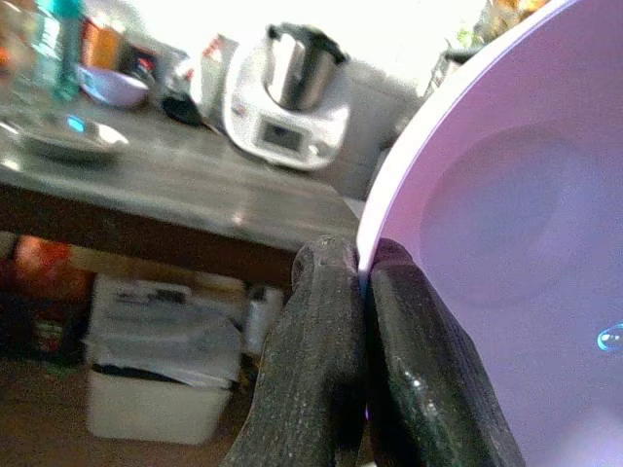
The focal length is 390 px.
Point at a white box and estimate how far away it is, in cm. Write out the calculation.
Location: (128, 408)
Endpoints: (88, 402), (217, 419)
Apparent size = sqrt((217 - 88)^2 + (419 - 402)^2) = 130 px
True size: about 28.9 cm
Depth = focal length * true size / apparent size = 390 * 28.9 / 130 = 86.7 cm
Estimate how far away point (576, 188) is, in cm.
13.1
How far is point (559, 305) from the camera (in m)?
0.147
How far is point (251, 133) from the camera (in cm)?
84.6
